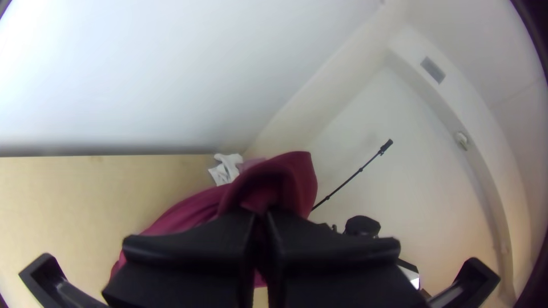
Is point (153, 56) farther from the camera than point (411, 81)?
No
Identify whichever of point (220, 104) and point (412, 256) lies farther from the camera.
Point (412, 256)
Of the two, point (157, 211) and point (214, 162), which is closest to the camera?
Point (157, 211)
How far does point (137, 96) lie from the point of view of this shot?
19.2 inches
If I drew a straight line from point (220, 104) to point (137, 96), how long would it be?
13.5 inches
